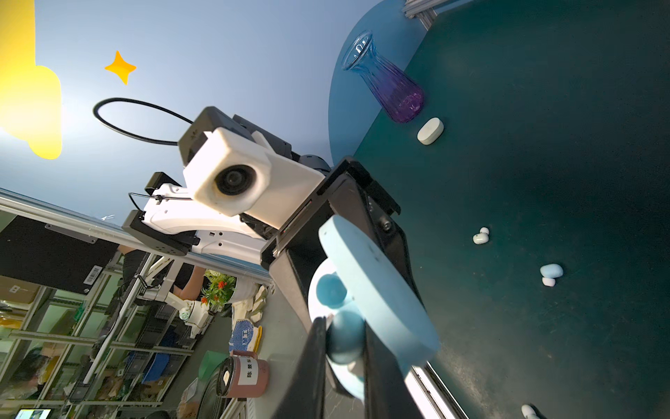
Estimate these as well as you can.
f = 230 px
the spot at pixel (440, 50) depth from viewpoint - 67.0cm
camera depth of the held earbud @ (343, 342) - 8.6cm
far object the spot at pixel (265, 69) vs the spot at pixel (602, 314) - The spot at pixel (265, 69)
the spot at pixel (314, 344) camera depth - 8.3cm
